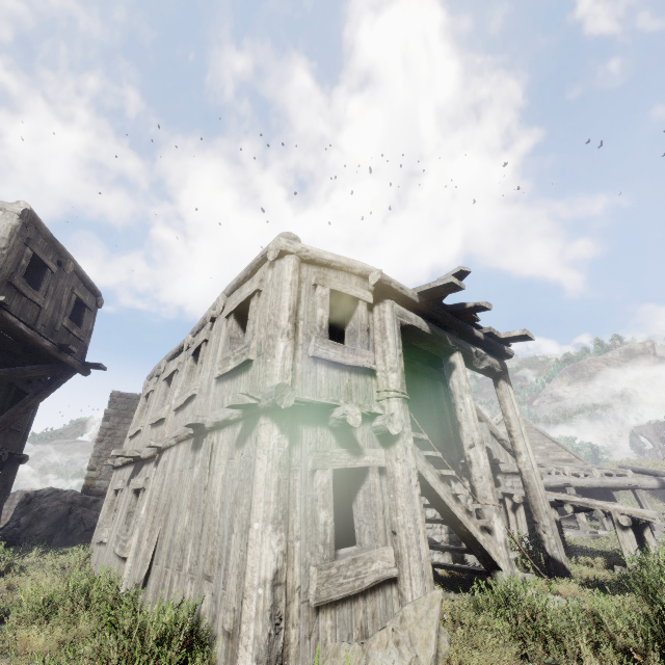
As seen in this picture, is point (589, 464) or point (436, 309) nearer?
point (436, 309)

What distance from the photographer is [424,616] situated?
3.37m

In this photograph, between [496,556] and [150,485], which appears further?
[150,485]

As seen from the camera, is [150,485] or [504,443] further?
[504,443]

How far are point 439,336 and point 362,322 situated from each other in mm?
2063

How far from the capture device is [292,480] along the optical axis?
390 cm

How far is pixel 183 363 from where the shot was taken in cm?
818

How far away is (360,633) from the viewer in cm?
370

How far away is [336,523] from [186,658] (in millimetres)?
2805

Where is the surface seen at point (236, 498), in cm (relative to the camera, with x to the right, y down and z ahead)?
(-112, 193, 386)

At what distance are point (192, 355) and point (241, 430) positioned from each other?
4.01 metres

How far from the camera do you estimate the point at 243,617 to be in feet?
10.2

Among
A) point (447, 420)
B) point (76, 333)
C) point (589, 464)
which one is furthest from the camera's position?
point (589, 464)

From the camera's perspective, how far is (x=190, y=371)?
7.58m

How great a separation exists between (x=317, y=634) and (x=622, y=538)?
8398 mm

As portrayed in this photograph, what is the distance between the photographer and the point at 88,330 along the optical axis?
1220 centimetres

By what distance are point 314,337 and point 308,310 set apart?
525 mm

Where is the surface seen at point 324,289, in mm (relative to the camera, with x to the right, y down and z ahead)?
(-130, -717, 5531)

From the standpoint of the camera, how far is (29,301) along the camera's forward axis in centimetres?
927

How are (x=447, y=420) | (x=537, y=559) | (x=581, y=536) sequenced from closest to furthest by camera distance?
(x=537, y=559)
(x=447, y=420)
(x=581, y=536)

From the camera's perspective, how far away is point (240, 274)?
21.2 ft

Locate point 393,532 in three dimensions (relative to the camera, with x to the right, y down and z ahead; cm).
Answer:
(84, 276, 459)

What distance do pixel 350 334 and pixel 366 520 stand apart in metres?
2.88
